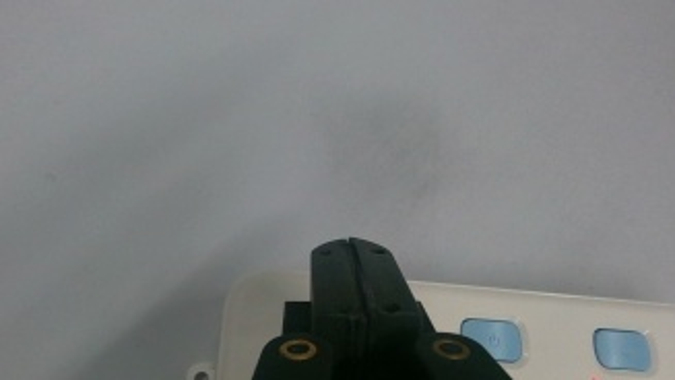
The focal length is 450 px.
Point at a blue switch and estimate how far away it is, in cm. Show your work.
Pixel: (622, 354)
Edges: (621, 367), (624, 330)
Span in pixels = √((624 − 621)² + (367 − 330)²) = 37 px
True span ≈ 1.1 cm
Distance from the camera = focal length × true span / span in pixels = 450 × 1.1 / 37 = 13.4 cm
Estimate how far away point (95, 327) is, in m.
0.14
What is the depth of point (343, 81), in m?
0.18
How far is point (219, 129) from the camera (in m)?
0.17
